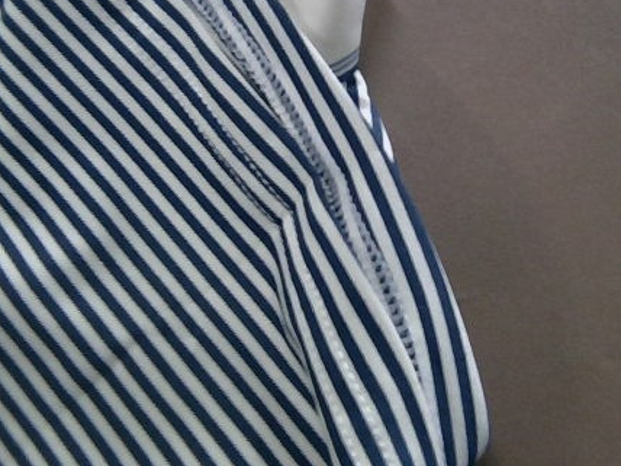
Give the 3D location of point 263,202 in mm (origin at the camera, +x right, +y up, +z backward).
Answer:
(-13, 9, -187)

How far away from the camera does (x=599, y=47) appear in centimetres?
19.7

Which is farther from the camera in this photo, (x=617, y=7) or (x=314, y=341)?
(x=617, y=7)

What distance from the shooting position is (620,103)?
19.2 cm

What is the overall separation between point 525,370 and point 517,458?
0.86 inches

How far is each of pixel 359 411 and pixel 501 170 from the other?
0.263ft

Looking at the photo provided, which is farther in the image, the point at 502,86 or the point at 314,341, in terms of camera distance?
the point at 502,86

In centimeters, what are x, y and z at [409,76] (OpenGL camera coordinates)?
(3.0, 4.7, -20.1)

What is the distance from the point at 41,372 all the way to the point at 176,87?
88 mm

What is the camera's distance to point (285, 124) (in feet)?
0.616

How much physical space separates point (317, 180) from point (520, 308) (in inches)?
2.54

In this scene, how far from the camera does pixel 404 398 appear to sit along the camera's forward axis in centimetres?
15.9

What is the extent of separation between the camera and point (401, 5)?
0.208 m

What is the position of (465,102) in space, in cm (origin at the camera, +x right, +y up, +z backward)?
(4.6, 3.8, -19.7)

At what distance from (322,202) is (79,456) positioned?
3.65 inches

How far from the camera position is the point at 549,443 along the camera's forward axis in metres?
0.169

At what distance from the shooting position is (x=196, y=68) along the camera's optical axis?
0.642ft

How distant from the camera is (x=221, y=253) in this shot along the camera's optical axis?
0.612 ft

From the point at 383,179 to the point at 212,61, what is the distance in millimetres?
62

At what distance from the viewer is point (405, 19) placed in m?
0.207
